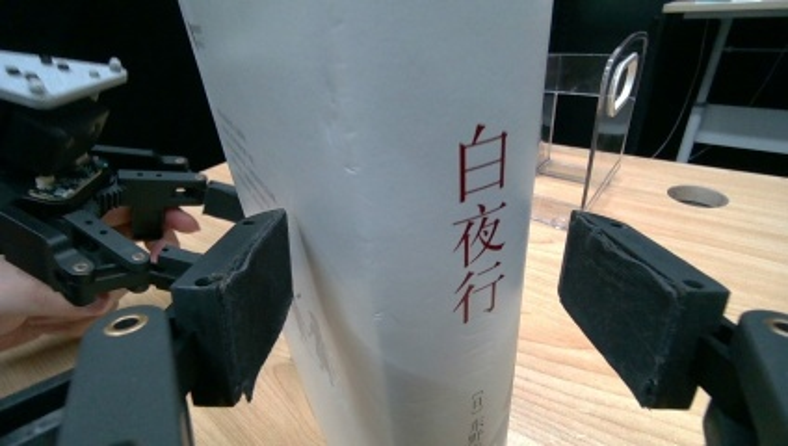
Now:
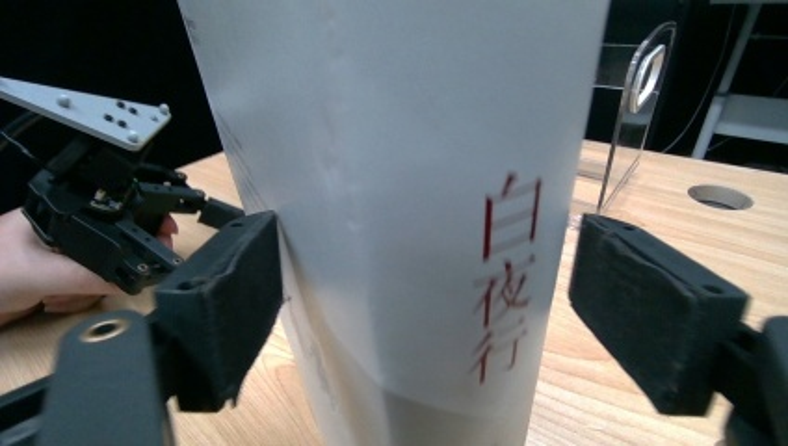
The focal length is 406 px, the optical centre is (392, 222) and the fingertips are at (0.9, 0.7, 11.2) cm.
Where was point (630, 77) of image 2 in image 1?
[605, 82]
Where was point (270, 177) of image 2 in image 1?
[275, 157]
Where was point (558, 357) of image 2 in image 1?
[547, 348]
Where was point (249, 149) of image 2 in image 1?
[252, 135]
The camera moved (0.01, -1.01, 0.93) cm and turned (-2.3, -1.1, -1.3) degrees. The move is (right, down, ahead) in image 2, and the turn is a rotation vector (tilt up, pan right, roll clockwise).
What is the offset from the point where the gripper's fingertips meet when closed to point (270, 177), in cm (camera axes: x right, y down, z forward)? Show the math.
Same point in image 1: (275, 157)
Lens distortion: small
With the camera's turn undone = (275, 157) rotated by (2.3, 1.1, 1.3) degrees = (284, 138)
Parallax in y = 138 − 177 = -39 px
Pixels from centre = 138 − 222 = -84 px
Depth = (focal length × move down − pixels from centre × move ahead) / parallax = (406 × (-1.01) − (-84) × 0.93) / (-39) = (-410.06 − (-78.12)) / (-39) = -331.94 / (-39) = 8.5 cm
Right of the camera = (x − centre x) × depth / focal length = (270 − 392) × 8.5 / 406 = -2.6 cm
Down from the camera = (y − centre y) × depth / focal length = (177 − 222) × 8.5 / 406 = -0.9 cm
Offset = (right, down, depth) − fingertips = (-2.6, -0.9, 8.5) − (0.9, 0.7, 11.2) = (-3.5, -1.6, -2.7) cm
Between the fingers? no
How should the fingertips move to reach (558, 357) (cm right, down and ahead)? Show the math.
Same point in image 1: (547, 348)
Lens distortion: small
With the camera's turn undone = (547, 348) rotated by (2.3, 1.1, 1.3) degrees = (551, 335)
Parallax in y = 335 − 357 = -22 px
Pixels from centre = 335 − 222 = 113 px
Depth = (focal length × move down − pixels from centre × move ahead) / parallax = (406 × (-1.01) − 113 × 0.93) / (-22) = (-410.06 − 105.09) / (-22) = -515.15 / (-22) = 23.4 cm
Right of the camera = (x − centre x) × depth / focal length = (558 − 392) × 23.4 / 406 = 9.6 cm
Down from the camera = (y − centre y) × depth / focal length = (357 − 222) × 23.4 / 406 = 7.8 cm
Offset = (right, down, depth) − fingertips = (9.6, 7.8, 23.4) − (0.9, 0.7, 11.2) = (8.7, 7.1, 12.2) cm
Between the fingers? no
